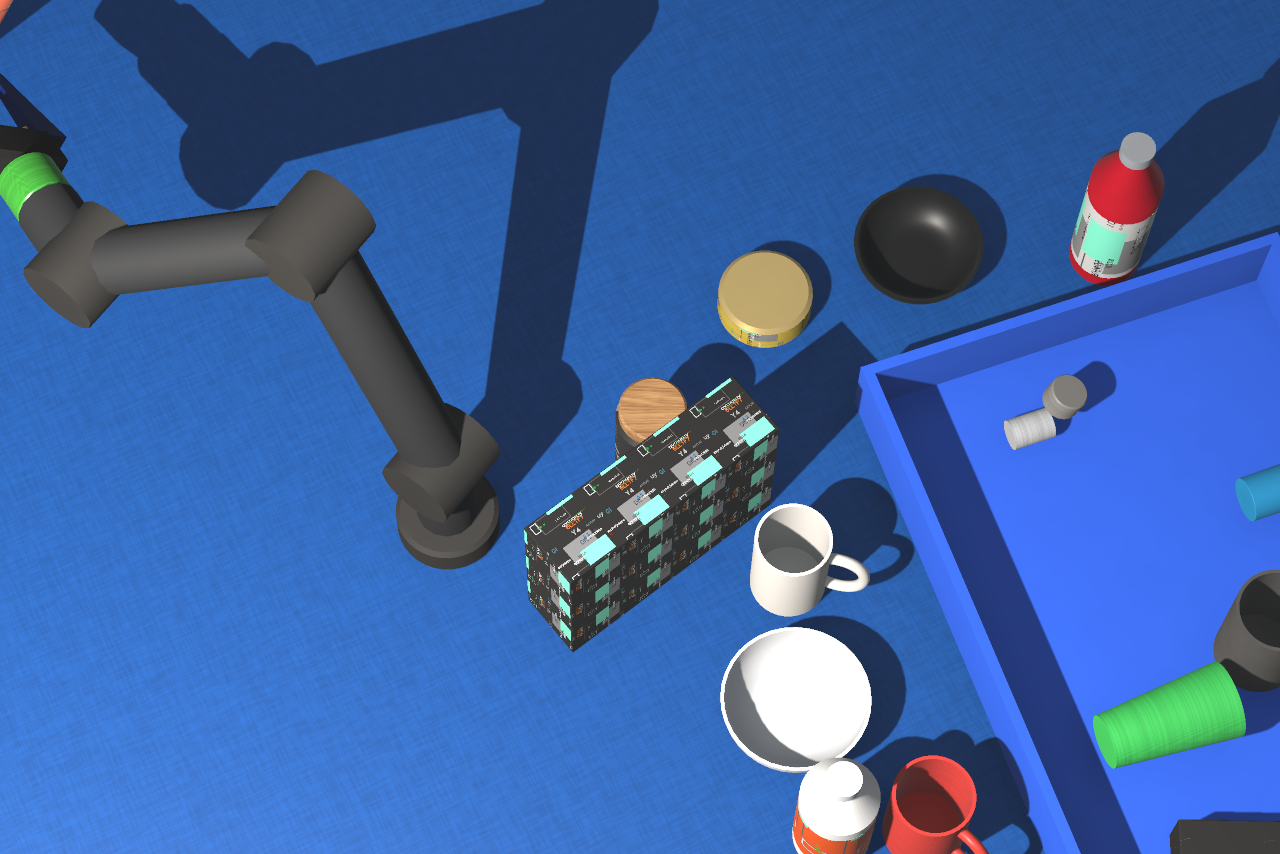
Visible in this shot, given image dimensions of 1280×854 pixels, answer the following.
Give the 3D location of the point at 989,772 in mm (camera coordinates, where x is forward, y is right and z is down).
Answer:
(2626, 298, 294)

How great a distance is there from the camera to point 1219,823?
255.7cm

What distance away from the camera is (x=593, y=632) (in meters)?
2.660

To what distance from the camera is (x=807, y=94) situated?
2.893 meters

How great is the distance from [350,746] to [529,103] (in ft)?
2.120

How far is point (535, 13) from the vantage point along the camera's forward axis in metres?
2.926

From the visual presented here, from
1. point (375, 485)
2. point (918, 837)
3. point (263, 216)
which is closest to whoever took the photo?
point (263, 216)

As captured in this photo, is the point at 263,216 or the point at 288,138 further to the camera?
the point at 288,138

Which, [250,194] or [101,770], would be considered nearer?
[101,770]

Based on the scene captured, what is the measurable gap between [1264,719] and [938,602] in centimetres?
29.6

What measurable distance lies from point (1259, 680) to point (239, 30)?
1.120m

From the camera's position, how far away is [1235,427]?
2.755 meters

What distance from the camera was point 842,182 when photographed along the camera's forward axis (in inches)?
112.41

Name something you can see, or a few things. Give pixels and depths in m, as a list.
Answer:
- bowl (918,245): 2.825 m
- mug (797,561): 2.698 m

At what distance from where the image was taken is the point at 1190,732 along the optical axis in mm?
2582

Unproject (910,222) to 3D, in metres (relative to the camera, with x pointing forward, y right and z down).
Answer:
(2.831, 0.249, -0.188)

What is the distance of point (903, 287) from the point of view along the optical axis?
2.807 metres

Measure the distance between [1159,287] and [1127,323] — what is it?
0.061 meters
